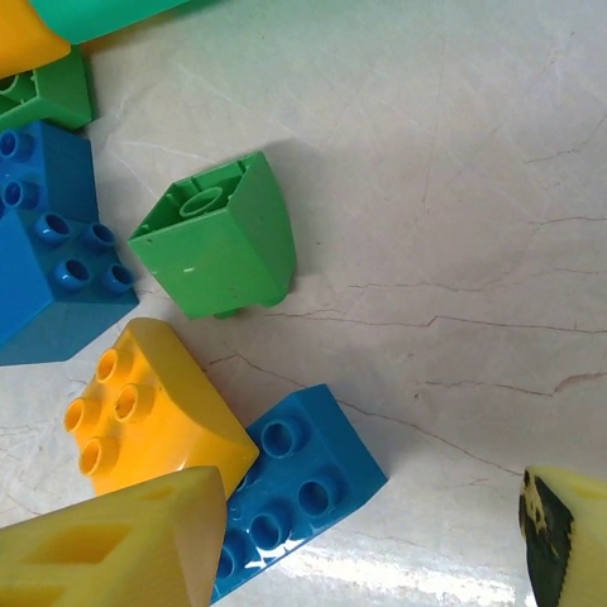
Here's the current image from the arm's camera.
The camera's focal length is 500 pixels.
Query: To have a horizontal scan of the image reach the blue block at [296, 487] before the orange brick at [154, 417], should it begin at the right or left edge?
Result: right
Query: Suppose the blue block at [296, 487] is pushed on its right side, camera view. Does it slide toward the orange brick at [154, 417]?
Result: yes
